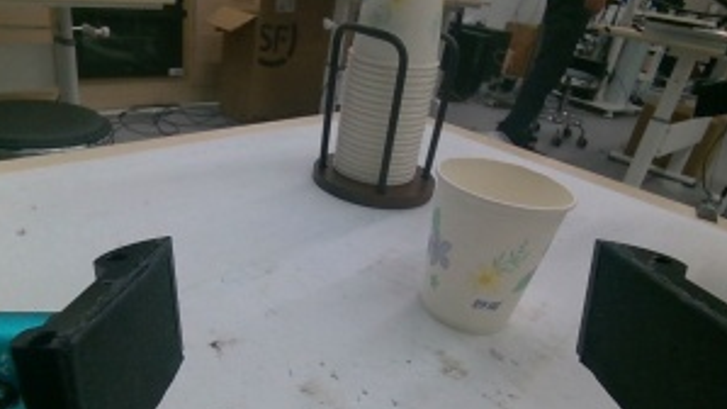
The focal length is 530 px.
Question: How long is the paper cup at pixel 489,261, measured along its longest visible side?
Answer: That's around 9.8 cm.

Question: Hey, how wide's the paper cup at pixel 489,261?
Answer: Something like 5.9 cm.

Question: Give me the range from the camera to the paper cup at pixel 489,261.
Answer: 26.5 cm.

